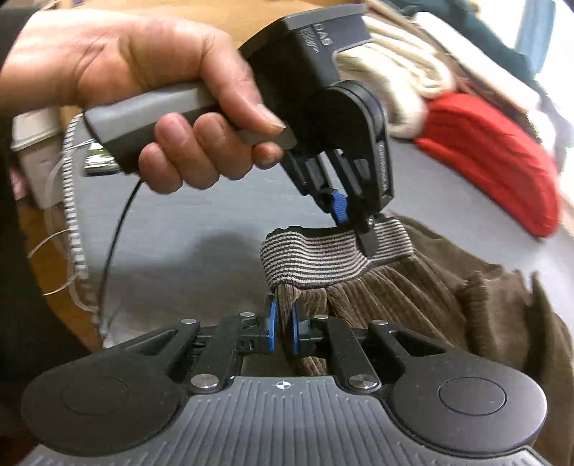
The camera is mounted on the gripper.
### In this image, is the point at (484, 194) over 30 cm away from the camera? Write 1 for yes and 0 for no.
1

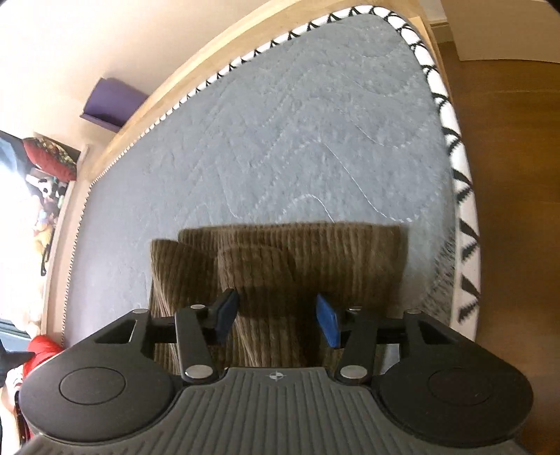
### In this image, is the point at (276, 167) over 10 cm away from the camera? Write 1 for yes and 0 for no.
1

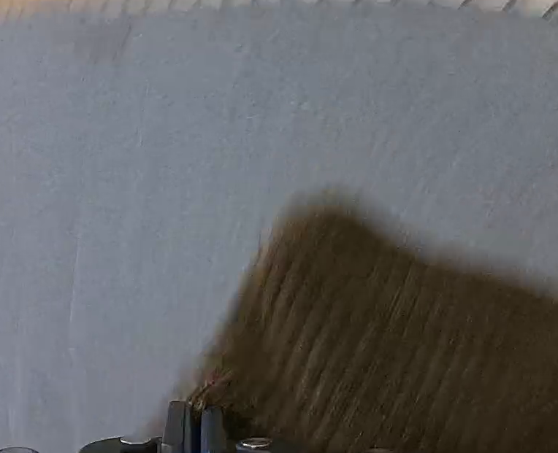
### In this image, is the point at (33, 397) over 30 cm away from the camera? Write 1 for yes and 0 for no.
0

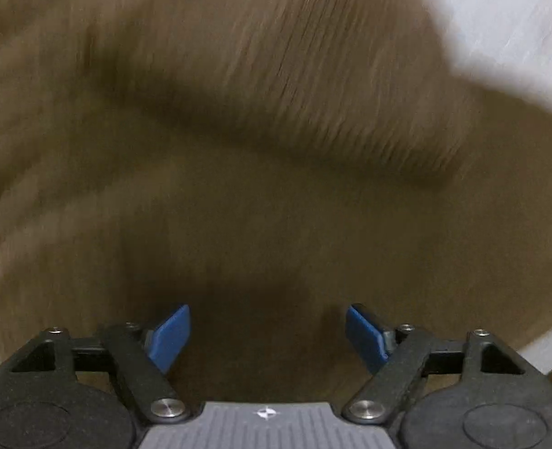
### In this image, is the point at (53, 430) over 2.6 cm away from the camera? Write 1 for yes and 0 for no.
1

